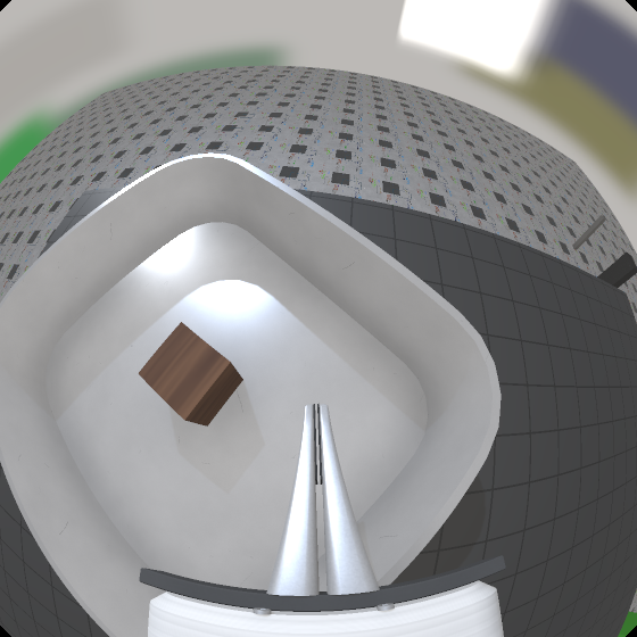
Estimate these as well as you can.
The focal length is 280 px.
Input: How far away from the viewer does the cube at [191, 375] sit?
Options: 14.9cm | 10.1cm | 21.9cm
Output: 14.9cm
Input: I need to know which of point [49, 220] and the bin at [289, 354] is farther from the camera.
Options: point [49, 220] | the bin at [289, 354]
Output: point [49, 220]
Input: camera to point [168, 416] longer than camera to point [423, 140]?
Options: No | Yes
Output: No
Input: Please compute the straight-line distance between the bin at [289, 354] and the cube at [191, 375].
Options: 11.8cm | 7.9cm
Output: 7.9cm
